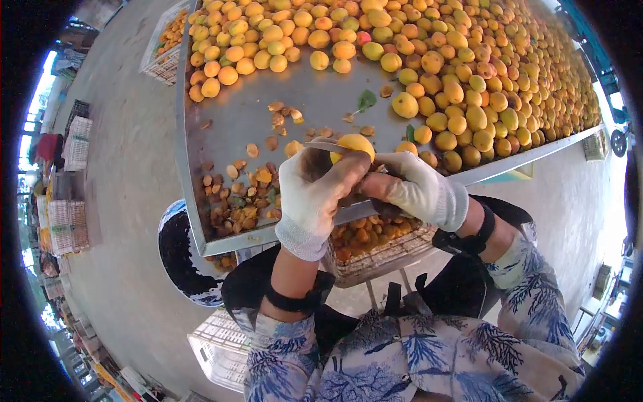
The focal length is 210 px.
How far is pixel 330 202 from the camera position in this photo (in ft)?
0.593

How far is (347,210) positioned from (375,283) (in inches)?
20.87

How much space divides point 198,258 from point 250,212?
458 mm

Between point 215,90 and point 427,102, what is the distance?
1.447 feet

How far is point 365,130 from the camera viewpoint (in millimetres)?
339

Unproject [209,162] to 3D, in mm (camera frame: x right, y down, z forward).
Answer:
(-247, -73, 371)

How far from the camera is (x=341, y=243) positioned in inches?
27.22

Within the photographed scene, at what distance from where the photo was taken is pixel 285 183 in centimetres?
20.6

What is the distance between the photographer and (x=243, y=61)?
342 millimetres

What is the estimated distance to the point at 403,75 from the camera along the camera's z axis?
33.0cm

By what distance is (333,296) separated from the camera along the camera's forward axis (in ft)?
2.747

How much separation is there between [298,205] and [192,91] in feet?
1.357

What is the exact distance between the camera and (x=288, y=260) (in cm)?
23.5

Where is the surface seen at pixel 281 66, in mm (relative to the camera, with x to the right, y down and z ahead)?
(-94, -265, 346)

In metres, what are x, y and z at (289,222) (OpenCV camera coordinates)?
(-0.038, 0.025, 0.199)

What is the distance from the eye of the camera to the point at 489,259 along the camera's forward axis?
0.689 feet
